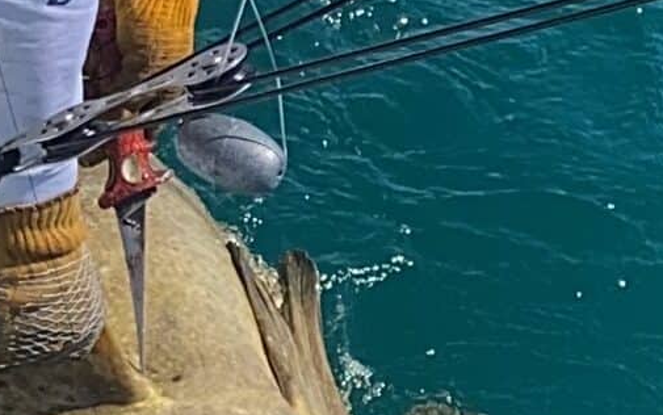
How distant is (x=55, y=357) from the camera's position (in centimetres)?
368

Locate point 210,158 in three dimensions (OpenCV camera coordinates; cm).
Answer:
(-26, -11, 353)

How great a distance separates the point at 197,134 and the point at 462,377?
1909 mm

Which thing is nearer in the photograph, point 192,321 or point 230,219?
point 192,321

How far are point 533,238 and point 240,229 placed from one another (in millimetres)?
1010

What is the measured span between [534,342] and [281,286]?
103 cm

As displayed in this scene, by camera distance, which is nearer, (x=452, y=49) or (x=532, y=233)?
(x=452, y=49)

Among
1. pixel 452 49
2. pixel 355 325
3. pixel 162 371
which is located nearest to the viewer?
pixel 452 49

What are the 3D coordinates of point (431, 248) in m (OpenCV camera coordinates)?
(0.33, 0.14, 5.54)

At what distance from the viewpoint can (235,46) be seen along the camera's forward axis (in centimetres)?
333

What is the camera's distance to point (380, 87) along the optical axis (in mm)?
6028

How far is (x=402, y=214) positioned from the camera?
222 inches

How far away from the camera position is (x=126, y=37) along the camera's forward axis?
12.6ft

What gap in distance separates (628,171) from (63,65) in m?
3.11

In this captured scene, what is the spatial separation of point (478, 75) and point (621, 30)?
0.74 meters

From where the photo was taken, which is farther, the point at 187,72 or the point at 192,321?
the point at 192,321

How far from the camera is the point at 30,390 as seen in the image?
12.4ft

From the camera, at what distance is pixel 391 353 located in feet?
17.0

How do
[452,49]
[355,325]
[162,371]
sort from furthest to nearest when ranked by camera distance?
[355,325] → [162,371] → [452,49]

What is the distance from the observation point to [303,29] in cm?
623

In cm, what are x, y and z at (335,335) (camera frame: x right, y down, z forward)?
(1, 40, 519)

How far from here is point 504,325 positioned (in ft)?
17.6

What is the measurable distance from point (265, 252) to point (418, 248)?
1.71ft
